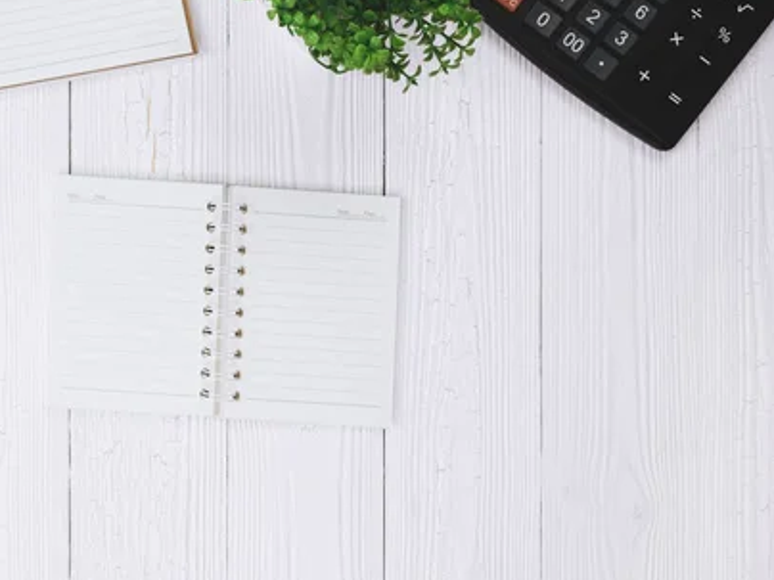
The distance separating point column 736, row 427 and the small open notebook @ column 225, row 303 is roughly 13.3 in.
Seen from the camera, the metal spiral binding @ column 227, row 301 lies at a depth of 37.0 in.
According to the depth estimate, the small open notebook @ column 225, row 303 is 37.0 in from the camera.
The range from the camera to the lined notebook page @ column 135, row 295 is 37.0 in.
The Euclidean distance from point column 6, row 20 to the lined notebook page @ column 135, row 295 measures 7.5 in.
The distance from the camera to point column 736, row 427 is 37.6 in.
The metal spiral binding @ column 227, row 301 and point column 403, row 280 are 4.5 in apart.
